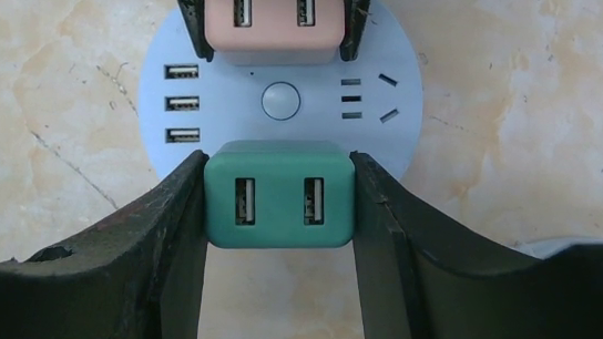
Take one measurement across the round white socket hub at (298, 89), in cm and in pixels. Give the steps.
Physical span: about 10.6 cm
Edge pixels: (140, 89), (421, 89)
Span in the image = 421 - 140 = 281 px
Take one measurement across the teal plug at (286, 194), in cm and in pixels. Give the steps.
Physical span: about 3.8 cm
Edge pixels: (205, 194), (353, 194)
Span in the image = 353 - 205 = 148 px
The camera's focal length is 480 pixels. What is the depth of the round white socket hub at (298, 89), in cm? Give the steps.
Distance from the camera = focal length * physical span / span in the image = 480 * 10.6 / 281 = 18.1 cm
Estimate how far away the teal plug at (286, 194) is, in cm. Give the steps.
Distance from the camera = focal length * physical span / span in the image = 480 * 3.8 / 148 = 12.3 cm
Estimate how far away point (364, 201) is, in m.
0.119
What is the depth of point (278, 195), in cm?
12.3
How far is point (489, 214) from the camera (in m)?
0.210
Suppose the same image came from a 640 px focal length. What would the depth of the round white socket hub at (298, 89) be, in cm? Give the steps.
Distance from the camera = focal length * physical span / span in the image = 640 * 10.6 / 281 = 24.1 cm
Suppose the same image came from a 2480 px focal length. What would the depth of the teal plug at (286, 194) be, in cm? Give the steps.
Distance from the camera = focal length * physical span / span in the image = 2480 * 3.8 / 148 = 63.7 cm
